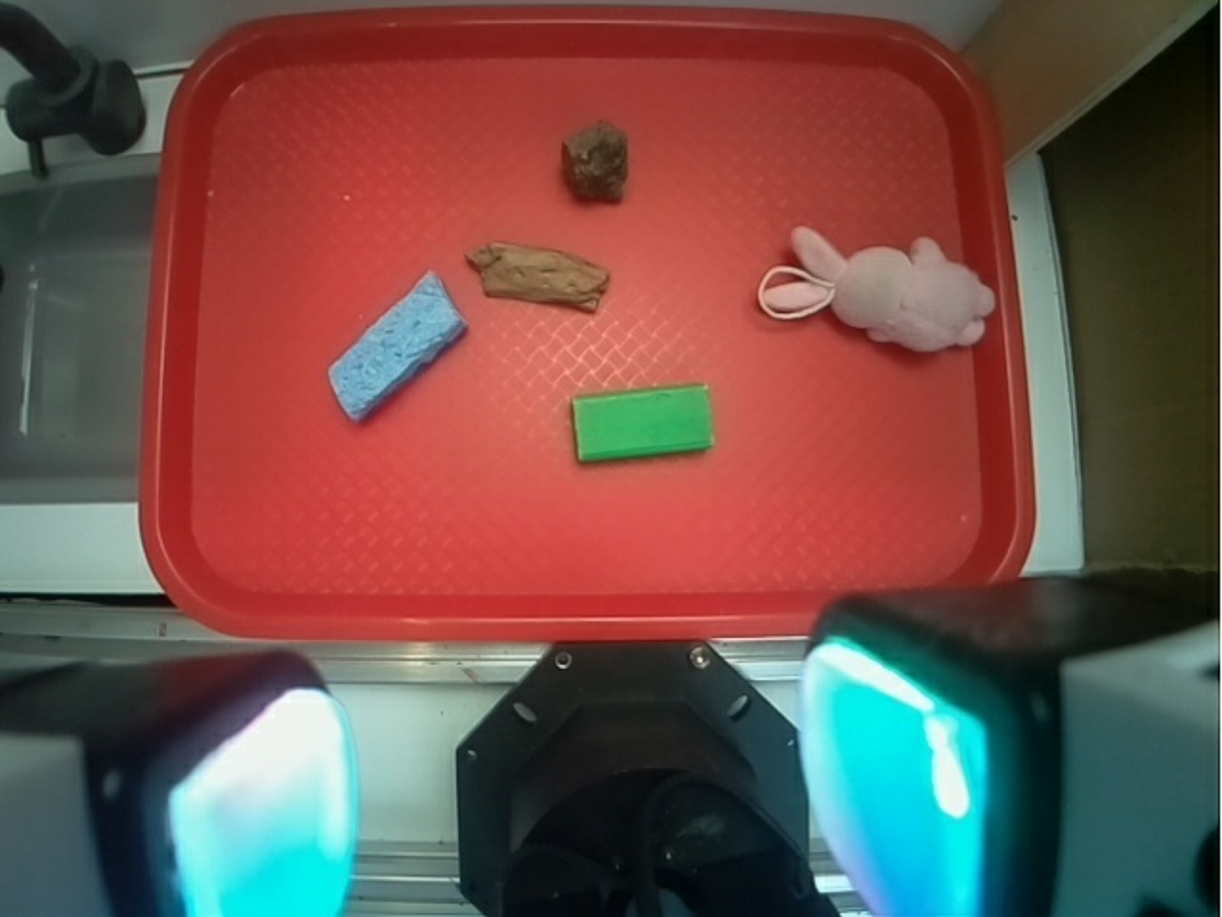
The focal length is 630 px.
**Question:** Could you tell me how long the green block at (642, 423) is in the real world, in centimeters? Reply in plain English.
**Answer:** The physical length of the green block at (642, 423) comes to roughly 6 cm.

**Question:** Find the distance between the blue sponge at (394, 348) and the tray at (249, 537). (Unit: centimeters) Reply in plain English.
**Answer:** Measured point to point, the blue sponge at (394, 348) and the tray at (249, 537) are 11 cm apart.

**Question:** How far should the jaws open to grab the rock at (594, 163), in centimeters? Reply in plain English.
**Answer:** The rock at (594, 163) measures 3 cm across.

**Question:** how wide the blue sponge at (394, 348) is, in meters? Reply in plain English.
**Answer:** For the blue sponge at (394, 348), the width is 0.03 m.

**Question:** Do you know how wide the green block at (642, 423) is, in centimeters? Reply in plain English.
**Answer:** Width-wise, the green block at (642, 423) comes in at 3 cm.

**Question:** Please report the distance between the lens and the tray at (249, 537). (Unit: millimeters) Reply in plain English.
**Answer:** Relative to the camera, the tray at (249, 537) sits at a depth of 288 mm.

